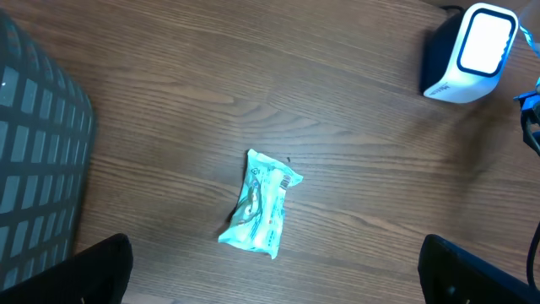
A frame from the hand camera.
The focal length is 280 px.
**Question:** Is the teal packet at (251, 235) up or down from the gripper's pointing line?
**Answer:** Down.

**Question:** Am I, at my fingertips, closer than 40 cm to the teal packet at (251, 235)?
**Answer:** Yep.

